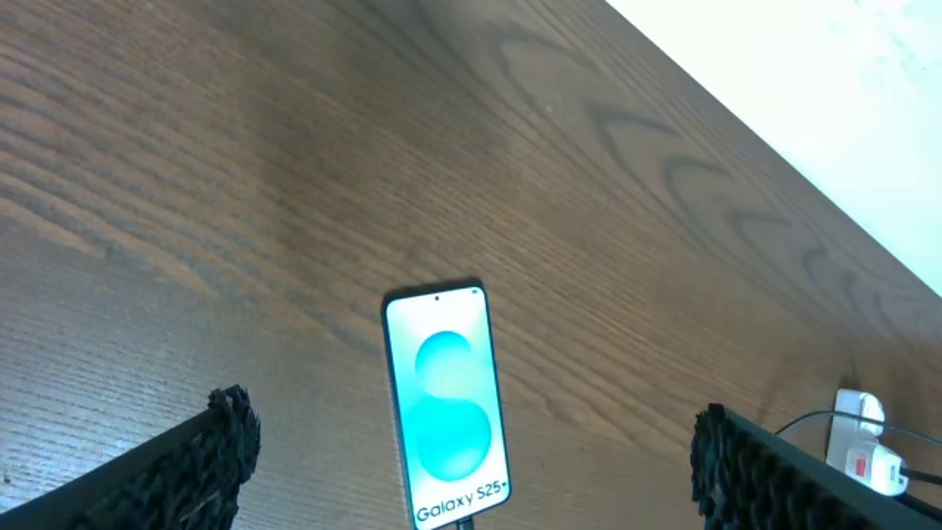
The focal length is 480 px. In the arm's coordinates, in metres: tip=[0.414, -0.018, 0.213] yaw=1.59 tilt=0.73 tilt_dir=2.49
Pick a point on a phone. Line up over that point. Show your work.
Phone: at (436, 318)
Going straight down, the gripper lands at: (295, 348)
Gap right in the picture ≈ 0.088 m
Gap up in the picture ≈ 0.018 m
Picture right, in the arm's axes = (cos(yaw), sin(yaw)) = (cos(1.59), sin(1.59)) = (-0.019, 1.000)
Picture up, in the arm's axes = (-sin(yaw), cos(yaw)) = (-1.000, -0.019)
Move = gap right × picture right + gap up × picture up = 0.088 × (-0.019, 1.000) + 0.018 × (-1.000, -0.019) = (-0.020, 0.088) m
New position = tip + move = (0.414, -0.018) + (-0.020, 0.088) = (0.394, 0.070) m
Length of the move = √((-0.020)² + 0.088²) = 0.090 m
Already lined up (within 0.02 m)? 0.090 ≥ 0.02, so no
